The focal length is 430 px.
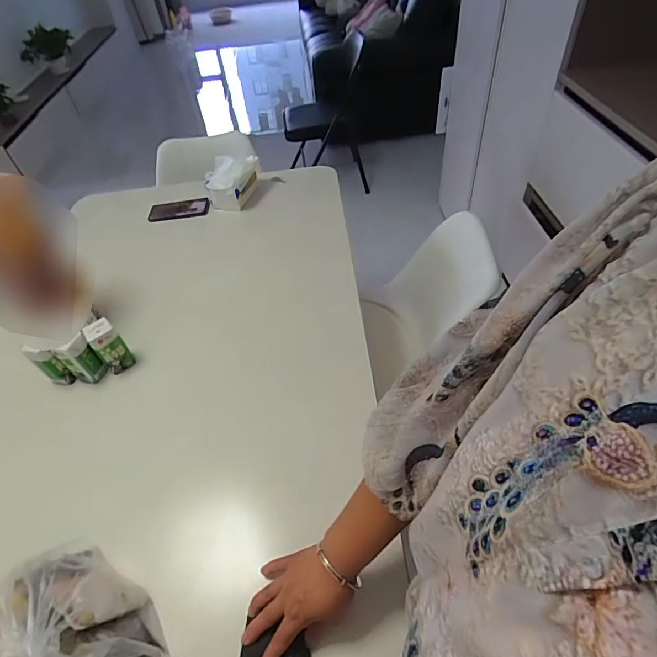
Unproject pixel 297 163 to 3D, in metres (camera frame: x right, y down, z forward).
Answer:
(-0.175, -0.929, 2.400)

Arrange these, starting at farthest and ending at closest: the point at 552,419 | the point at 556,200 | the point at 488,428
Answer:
the point at 556,200 > the point at 488,428 > the point at 552,419

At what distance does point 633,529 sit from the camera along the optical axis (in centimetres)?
18.9

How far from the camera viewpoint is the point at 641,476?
188mm

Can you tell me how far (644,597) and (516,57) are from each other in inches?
54.21

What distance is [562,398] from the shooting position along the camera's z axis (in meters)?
0.24

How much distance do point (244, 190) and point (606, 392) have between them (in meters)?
1.05

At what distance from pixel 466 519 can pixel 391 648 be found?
329 mm

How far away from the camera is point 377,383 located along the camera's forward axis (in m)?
1.28

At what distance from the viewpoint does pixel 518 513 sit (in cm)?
23.0

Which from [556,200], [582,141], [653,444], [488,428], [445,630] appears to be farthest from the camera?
[556,200]

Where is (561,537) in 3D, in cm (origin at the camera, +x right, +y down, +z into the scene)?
(11.7, 10.5, 21.5)

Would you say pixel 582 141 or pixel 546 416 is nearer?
pixel 546 416

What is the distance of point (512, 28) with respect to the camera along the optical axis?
3.627 feet

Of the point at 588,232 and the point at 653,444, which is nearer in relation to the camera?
the point at 653,444

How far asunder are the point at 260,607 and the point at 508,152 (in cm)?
146.5

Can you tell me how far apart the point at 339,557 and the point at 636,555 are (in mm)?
338

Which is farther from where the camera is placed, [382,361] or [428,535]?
[382,361]

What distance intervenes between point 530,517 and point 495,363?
0.402 feet

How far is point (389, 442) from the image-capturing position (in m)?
0.44

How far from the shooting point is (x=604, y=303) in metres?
0.22

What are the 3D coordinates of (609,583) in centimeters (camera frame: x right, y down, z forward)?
(13.0, 11.8, 19.8)

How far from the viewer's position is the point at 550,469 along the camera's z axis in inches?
8.79
